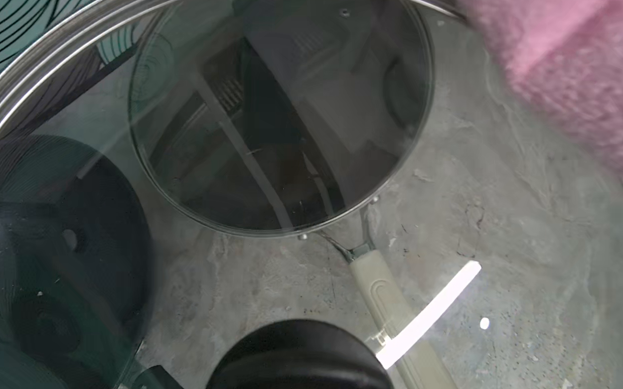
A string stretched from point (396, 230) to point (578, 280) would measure 18 cm.
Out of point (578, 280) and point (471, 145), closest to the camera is point (578, 280).
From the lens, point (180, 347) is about 36 cm away.
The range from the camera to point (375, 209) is 38 cm.
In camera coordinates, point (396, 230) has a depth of 37 cm.
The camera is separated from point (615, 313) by 32 cm.
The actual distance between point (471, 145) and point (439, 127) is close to 4 cm.
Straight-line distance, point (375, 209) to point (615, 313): 25 cm.
